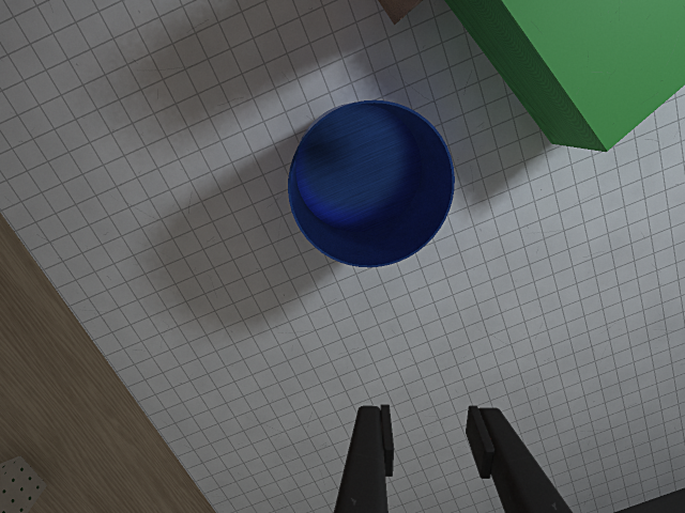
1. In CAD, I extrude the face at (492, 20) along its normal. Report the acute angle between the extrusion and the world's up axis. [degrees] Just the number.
90
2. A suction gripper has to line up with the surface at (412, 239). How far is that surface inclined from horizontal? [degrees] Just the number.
90
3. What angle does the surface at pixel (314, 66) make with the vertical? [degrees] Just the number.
90
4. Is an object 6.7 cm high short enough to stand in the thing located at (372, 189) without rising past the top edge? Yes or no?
Yes
